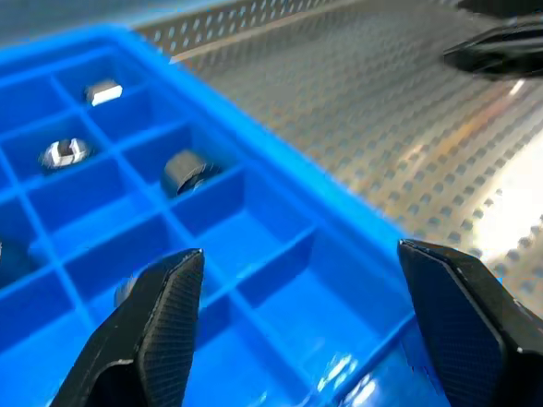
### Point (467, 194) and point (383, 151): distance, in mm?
66

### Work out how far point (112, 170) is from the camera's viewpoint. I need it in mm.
213

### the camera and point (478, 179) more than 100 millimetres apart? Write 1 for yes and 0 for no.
1

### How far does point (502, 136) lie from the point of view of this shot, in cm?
29.9

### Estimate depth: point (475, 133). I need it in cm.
30.1

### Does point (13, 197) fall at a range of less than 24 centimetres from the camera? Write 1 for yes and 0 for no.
1

